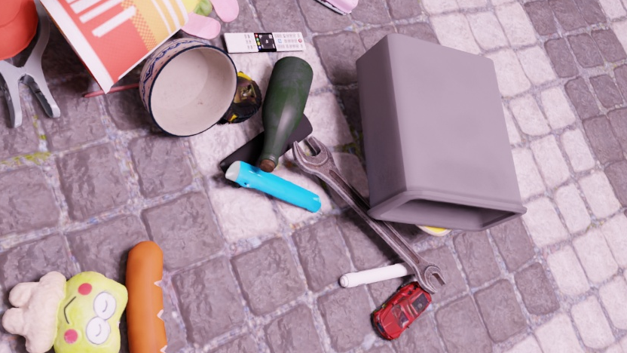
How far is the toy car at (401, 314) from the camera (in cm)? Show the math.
Edges: (421, 288), (377, 332)
Actual size parallel to the image plane ≈ 8.0 cm
Apparent size = sqrt((421 - 377)^2 + (332 - 288)^2) = 62 px
Focal length ≈ 690 px
Depth = focal length * actual size / apparent size = 690 * 8.0 / 62 = 89.0 cm
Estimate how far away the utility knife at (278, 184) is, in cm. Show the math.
Edges: (228, 167), (321, 207)
Actual size parallel to the image plane ≈ 12.5 cm
Apparent size = sqrt((321 - 228)^2 + (207 - 167)^2) = 101 px
Depth = focal length * actual size / apparent size = 690 * 12.5 / 101 = 85.4 cm
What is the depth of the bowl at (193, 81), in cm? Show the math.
Edges: (187, 37), (187, 137)
Actual size parallel to the image plane ≈ 11.7 cm
Apparent size = 137 - 37 = 100 px
Depth = focal length * actual size / apparent size = 690 * 11.7 / 100 = 80.7 cm
